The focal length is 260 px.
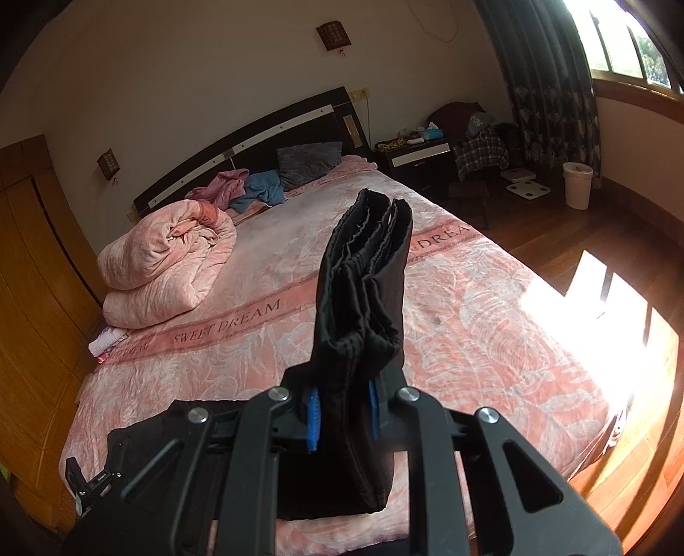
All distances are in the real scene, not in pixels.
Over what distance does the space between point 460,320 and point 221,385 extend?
505 mm

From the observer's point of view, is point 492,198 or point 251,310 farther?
point 492,198

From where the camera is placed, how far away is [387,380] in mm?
91

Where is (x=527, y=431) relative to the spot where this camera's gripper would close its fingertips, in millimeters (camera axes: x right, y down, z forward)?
(233, 156, 102)

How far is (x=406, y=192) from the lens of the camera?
1011 millimetres

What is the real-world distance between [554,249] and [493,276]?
3.192 feet

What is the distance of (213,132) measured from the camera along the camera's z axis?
62.47 inches

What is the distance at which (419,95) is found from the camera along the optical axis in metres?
1.648

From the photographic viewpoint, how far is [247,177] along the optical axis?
5.467 feet

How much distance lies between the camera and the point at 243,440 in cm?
5.8

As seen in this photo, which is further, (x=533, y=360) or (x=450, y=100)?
(x=450, y=100)

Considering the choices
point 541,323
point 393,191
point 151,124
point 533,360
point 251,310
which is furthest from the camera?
point 151,124

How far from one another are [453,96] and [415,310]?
2124 mm

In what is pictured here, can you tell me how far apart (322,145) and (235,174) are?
637 millimetres

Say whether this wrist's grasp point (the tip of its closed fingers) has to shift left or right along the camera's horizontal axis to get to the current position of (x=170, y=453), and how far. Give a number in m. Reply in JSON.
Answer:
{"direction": "left", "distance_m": 0.050}

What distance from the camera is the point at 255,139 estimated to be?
165.6 cm

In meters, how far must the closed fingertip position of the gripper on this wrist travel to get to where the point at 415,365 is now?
0.303

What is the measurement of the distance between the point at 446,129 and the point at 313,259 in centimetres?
154.2

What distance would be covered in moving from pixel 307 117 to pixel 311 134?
0.443 feet

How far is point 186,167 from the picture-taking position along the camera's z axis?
1.655 m

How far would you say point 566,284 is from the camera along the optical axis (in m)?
0.863

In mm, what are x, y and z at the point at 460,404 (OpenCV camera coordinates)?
(162, 173, 310)

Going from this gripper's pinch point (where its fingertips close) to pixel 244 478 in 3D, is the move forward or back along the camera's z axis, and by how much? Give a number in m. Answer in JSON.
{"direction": "back", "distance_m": 0.084}

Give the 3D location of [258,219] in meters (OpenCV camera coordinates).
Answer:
(-0.483, -0.346, 1.415)

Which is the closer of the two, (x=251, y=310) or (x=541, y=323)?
(x=541, y=323)

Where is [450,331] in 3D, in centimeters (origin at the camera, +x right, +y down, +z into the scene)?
(18.4, 8.7, 42.0)

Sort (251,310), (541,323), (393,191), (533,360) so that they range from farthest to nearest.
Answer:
(393,191) > (251,310) > (541,323) > (533,360)
